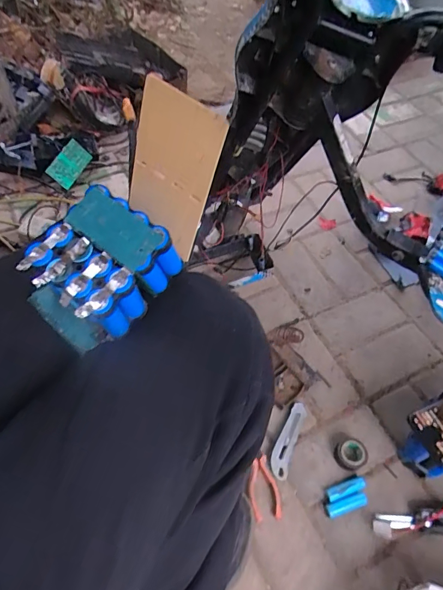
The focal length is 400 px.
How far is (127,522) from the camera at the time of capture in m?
0.293

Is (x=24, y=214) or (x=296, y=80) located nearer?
(x=296, y=80)

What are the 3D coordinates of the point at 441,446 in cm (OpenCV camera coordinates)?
(30.0, 20.7, 54.2)

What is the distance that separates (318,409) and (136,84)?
40.69 inches

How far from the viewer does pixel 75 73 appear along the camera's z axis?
1.129m

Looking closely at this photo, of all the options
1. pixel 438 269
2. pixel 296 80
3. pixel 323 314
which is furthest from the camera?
pixel 323 314

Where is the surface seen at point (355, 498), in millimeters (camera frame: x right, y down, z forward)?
(211, 319, 626)

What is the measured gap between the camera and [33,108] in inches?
44.17

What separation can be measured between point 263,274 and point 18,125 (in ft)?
2.718

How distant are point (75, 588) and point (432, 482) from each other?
0.593m

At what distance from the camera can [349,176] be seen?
2.158ft

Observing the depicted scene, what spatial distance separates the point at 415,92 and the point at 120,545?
1.629 metres

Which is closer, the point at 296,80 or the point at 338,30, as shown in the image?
the point at 338,30

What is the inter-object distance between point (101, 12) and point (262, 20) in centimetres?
115.3

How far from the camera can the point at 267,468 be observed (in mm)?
646

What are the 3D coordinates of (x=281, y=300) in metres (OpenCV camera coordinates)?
(0.127, 0.012, 0.845)

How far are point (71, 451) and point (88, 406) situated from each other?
34mm

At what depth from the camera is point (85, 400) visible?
319 millimetres

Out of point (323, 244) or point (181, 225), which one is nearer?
point (181, 225)

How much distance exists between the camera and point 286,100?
0.623 m

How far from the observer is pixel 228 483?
0.349m

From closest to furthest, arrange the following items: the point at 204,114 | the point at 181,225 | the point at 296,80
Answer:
the point at 204,114
the point at 181,225
the point at 296,80

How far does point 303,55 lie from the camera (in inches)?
21.73
